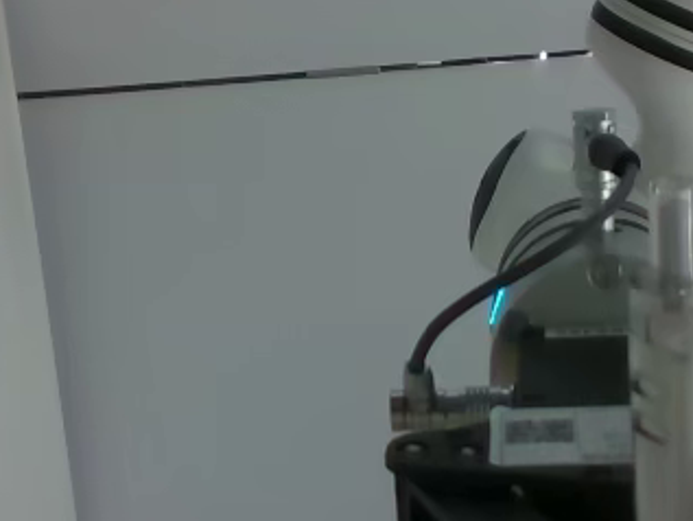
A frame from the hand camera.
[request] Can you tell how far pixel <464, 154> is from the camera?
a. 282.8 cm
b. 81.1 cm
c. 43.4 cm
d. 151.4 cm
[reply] b
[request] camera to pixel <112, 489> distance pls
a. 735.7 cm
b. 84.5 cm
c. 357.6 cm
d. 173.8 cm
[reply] b
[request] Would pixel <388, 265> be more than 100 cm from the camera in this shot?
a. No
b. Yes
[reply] a
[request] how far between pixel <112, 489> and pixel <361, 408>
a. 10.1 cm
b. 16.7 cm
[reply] b
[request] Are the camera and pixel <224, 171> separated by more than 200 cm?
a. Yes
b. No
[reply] b
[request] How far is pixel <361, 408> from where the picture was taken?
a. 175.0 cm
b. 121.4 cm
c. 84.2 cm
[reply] c
